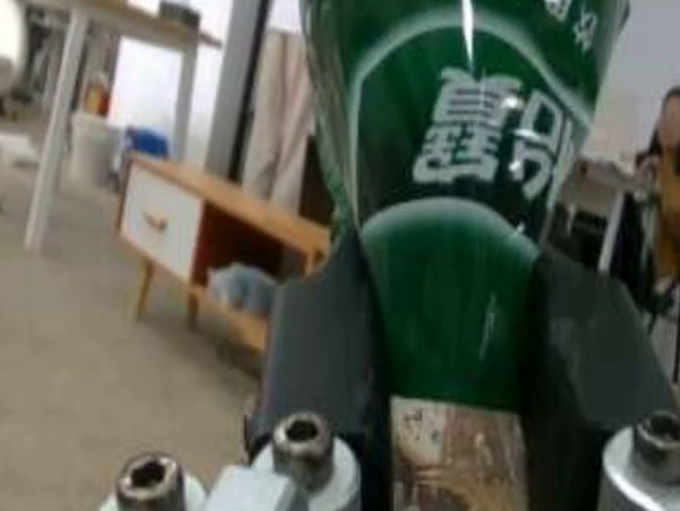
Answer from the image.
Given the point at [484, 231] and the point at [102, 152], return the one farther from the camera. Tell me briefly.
The point at [102, 152], by depth.

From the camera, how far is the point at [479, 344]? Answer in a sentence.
It's about 0.11 metres away.

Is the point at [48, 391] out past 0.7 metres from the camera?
Yes.

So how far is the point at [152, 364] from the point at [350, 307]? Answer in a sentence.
I'd say 2.00 metres.

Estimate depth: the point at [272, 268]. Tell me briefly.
About 2.19 metres.

